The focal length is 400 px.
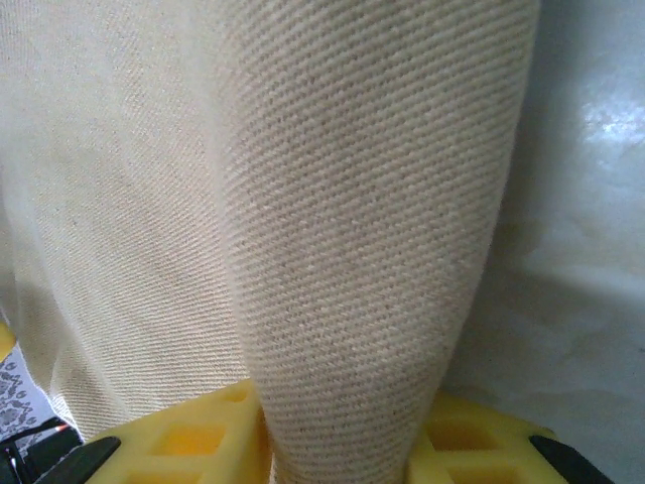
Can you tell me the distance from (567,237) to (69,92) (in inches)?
6.23

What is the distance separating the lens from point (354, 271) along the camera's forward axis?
6.1cm

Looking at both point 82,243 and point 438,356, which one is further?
point 82,243

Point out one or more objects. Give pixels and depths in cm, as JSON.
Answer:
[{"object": "trousers", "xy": [372, 251], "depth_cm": 6.0}]

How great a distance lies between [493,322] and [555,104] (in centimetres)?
4.3

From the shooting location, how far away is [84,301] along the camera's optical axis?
0.160 metres

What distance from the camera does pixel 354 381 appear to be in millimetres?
63

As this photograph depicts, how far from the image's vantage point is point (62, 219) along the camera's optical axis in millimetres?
157

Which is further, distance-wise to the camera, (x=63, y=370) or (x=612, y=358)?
(x=63, y=370)

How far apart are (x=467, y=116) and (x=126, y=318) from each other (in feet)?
0.446

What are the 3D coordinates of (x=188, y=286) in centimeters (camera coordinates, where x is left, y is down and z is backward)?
(4.2, 1.3, -12.4)

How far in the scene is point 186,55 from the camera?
0.328 ft

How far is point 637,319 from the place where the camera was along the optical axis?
2.54 inches

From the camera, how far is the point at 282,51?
0.055 m

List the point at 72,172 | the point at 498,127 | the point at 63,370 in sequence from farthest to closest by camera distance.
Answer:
the point at 63,370 → the point at 72,172 → the point at 498,127

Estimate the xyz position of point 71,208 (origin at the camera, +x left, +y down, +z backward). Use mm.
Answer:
(98, -15, -152)

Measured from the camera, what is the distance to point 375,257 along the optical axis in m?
0.060

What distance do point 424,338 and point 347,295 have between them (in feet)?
0.046
